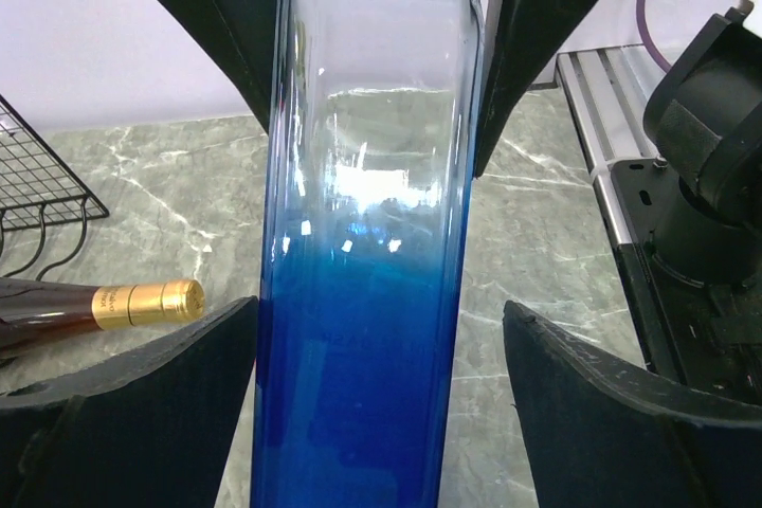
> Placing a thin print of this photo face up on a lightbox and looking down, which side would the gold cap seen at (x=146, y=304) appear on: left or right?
left
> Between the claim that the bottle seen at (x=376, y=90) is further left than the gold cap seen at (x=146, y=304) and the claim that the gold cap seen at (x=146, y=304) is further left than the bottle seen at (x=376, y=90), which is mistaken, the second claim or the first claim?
the first claim
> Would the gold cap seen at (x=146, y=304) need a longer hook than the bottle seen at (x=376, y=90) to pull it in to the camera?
yes
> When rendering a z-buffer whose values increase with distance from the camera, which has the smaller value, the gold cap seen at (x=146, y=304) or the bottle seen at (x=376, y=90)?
the bottle
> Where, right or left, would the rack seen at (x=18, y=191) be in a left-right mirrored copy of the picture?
right
